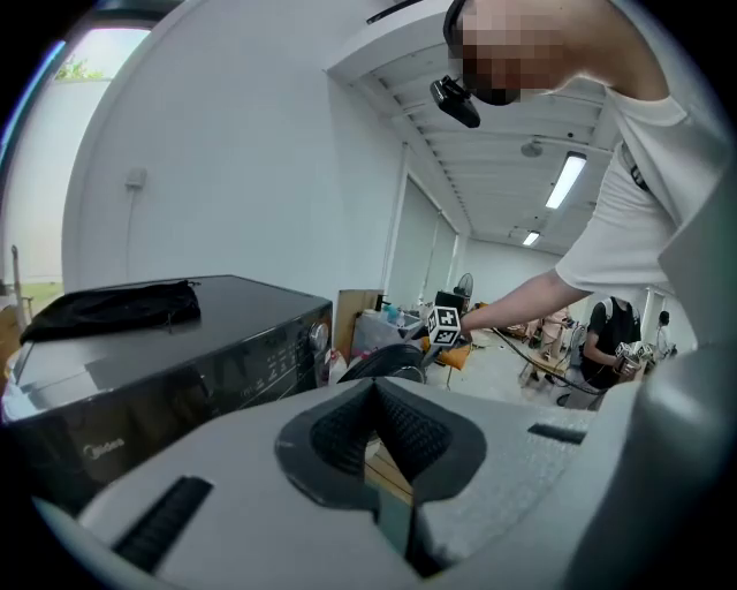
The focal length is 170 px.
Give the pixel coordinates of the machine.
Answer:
(172,356)

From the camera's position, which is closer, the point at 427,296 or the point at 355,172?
the point at 355,172

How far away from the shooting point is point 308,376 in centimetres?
36.1

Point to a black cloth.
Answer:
[109, 309]

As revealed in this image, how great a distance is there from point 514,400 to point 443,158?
3.448 metres

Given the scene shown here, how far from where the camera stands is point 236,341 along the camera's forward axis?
0.182 meters

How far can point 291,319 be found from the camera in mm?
288

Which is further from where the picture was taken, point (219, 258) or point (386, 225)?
point (386, 225)

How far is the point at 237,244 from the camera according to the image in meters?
0.782

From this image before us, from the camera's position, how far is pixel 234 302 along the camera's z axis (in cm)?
31.1

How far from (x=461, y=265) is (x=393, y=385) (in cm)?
588.2

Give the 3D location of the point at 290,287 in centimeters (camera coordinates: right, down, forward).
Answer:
(-52.5, -3.0, 109.6)

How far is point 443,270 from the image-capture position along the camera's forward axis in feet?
14.721

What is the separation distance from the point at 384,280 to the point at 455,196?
105.11 inches

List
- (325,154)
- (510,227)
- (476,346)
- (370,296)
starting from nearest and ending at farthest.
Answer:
1. (325,154)
2. (370,296)
3. (476,346)
4. (510,227)

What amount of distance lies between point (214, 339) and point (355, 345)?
1542mm

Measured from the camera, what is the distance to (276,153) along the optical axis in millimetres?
780

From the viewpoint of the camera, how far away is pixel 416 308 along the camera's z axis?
3387mm

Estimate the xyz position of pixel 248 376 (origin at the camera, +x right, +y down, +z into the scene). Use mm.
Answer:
(-166, 115, 195)
